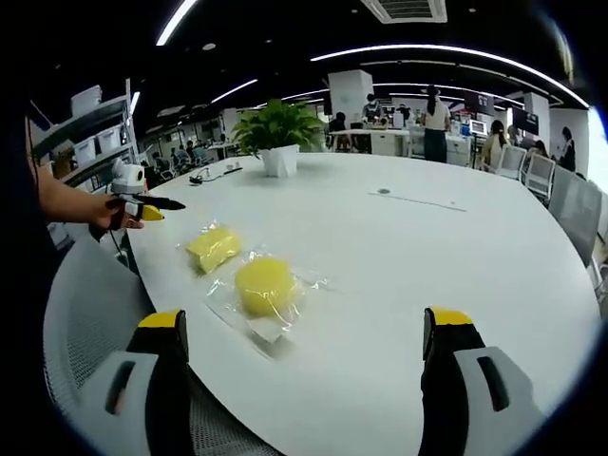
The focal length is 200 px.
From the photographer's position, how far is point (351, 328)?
0.207 m

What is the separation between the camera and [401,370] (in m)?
0.146

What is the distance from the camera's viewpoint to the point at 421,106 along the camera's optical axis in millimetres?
4954

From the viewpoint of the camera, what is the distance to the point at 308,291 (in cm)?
27.0

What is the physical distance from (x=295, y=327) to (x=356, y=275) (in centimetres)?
12.0

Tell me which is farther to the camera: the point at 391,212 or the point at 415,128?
the point at 415,128

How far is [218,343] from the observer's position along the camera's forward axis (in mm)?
199

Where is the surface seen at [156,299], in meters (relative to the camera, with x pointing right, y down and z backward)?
(-0.265, 0.134, -0.264)

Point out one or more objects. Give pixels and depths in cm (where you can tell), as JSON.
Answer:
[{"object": "white table", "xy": [427, 247], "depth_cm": 30.9}, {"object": "grey mesh chair", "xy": [85, 333]}, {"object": "thin cable", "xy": [418, 200]}, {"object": "potted plant", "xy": [277, 132], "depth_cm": 70.9}, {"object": "squarish block", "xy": [213, 250], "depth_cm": 32.8}, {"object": "round block", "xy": [263, 285], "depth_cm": 23.5}]

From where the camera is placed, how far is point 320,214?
1.549 ft

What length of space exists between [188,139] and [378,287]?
21.886ft

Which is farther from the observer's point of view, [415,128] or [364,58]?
[364,58]

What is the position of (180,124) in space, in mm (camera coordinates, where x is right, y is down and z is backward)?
(-3914, -3106, -4794)

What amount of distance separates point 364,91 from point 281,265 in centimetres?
588.1

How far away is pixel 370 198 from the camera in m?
0.521

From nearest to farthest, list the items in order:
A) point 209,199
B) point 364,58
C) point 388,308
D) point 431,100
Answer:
point 388,308
point 209,199
point 431,100
point 364,58

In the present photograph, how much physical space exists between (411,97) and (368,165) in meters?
6.565

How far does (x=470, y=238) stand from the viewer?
0.301 meters
